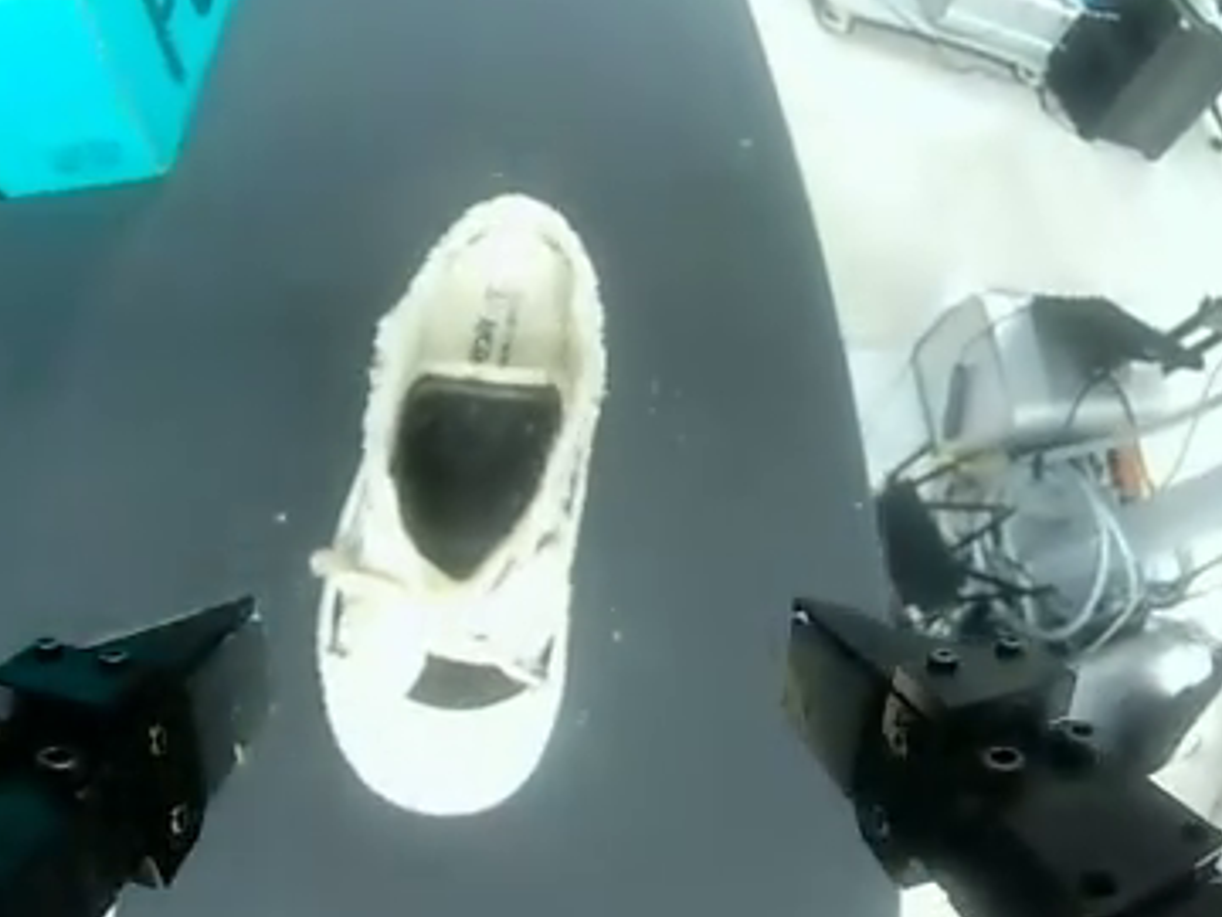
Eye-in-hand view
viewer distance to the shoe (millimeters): 243
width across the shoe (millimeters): 76
